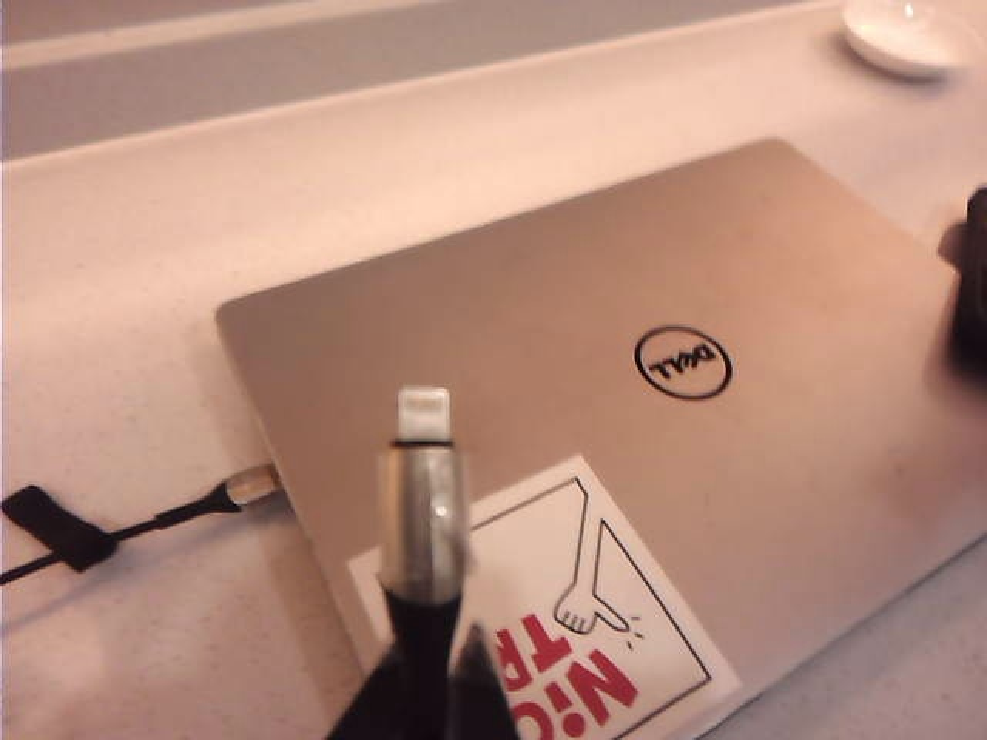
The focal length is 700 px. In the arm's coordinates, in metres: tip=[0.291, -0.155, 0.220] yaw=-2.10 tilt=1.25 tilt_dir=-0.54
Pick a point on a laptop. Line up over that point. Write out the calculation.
Laptop: at (617, 447)
Where the gripper would land: (438, 652)
Gap right in the image ~ 0.054 m
Gap up in the image ~ 0.121 m
Image right, in the arm's axes = (cos(yaw), sin(yaw)) = (cos(-2.10), sin(-2.10)) = (-0.505, -0.863)
Image up, in the arm's axes = (-sin(yaw), cos(yaw)) = (0.863, -0.505)
Move = gap right * image right + gap up * image up = 0.054 * (-0.505, -0.863) + 0.121 * (0.863, -0.505) = (0.077, -0.108) m
Target = tip + move = (0.291, -0.155) + (0.077, -0.108) = (0.368, -0.263) m
Distance to move = sqrt(0.077**2 + (-0.108)**2) = 0.133 m
Lined up before moving (within 0.02 m)? 0.133 >= 0.02, so no
